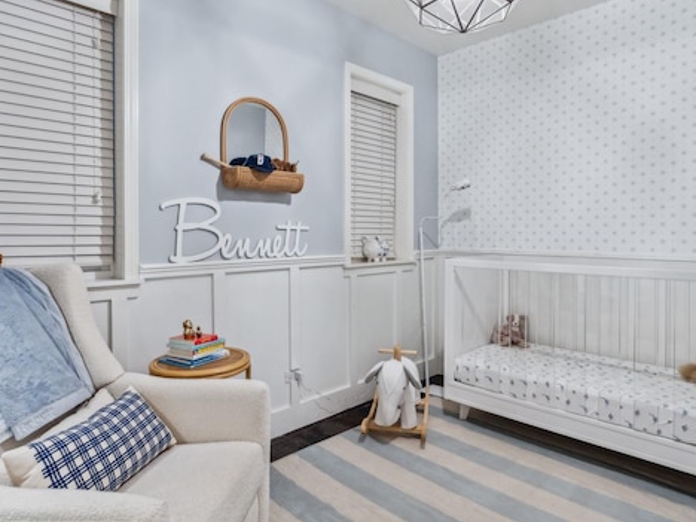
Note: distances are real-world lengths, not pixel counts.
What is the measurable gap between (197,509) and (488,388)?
6.25 ft

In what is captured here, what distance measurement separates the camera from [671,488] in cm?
202

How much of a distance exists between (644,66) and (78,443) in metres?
3.21

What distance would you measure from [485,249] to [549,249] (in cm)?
47

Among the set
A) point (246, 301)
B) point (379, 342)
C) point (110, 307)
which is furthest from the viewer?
point (379, 342)

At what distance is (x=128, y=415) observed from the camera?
135cm

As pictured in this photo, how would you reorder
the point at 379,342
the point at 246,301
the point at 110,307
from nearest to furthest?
the point at 110,307 → the point at 246,301 → the point at 379,342

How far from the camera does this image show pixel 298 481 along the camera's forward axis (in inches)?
82.7

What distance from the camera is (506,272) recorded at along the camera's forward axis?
107 inches

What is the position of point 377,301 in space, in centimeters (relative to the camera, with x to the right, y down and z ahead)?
(20, 27, 311)

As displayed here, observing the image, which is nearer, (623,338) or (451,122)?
(623,338)

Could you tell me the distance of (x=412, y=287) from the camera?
3381 millimetres

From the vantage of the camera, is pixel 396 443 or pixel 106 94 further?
pixel 396 443

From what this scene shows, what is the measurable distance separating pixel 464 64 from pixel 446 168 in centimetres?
79

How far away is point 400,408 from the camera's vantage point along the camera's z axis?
8.55 feet

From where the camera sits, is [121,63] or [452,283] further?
[452,283]

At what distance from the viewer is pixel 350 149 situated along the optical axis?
9.48 ft

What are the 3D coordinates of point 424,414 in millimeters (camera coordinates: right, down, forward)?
(437, 864, 2594)

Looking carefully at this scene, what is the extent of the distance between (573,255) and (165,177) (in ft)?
8.10

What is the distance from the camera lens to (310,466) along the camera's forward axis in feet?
7.31

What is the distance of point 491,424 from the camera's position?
8.85ft

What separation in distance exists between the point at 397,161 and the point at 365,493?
7.40ft

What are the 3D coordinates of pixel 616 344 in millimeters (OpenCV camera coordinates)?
(1506, 463, 2522)
